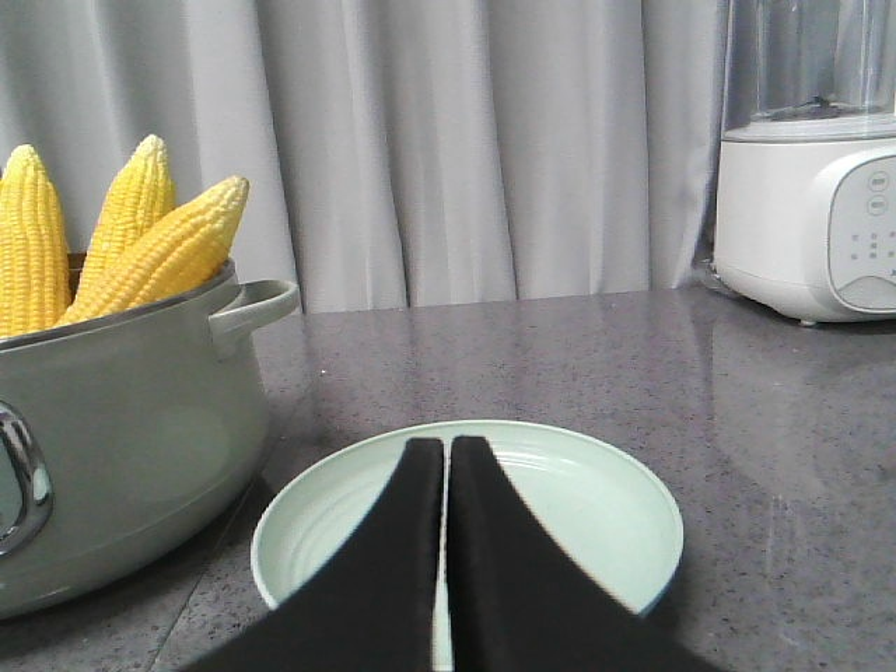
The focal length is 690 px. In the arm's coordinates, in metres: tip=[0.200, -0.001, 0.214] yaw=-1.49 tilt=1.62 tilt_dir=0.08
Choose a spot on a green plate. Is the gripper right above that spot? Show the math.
Green plate: pixel (588, 490)
Going straight down, the gripper lands: below the image
Offset right in the image ≈ 0.070 m
Offset up in the image ≈ 0.212 m
Image right, in the arm's axes = (cos(yaw), sin(yaw)) = (cos(-1.49), sin(-1.49)) = (0.081, -0.997)
Image up, in the arm's axes = (-sin(yaw), cos(yaw)) = (0.997, 0.081)
Move = offset right × image right + offset up × image up = 0.070 × (0.081, -0.997) + 0.212 × (0.997, 0.081) = (0.217, -0.053) m
New position = tip + move = (0.200, -0.001) + (0.217, -0.053) = (0.417, -0.054) m
Length of the move = √(0.217² + (-0.053)²) = 0.223 m
Lined up (within 0.02 m)? 0.223 ≥ 0.02, so no
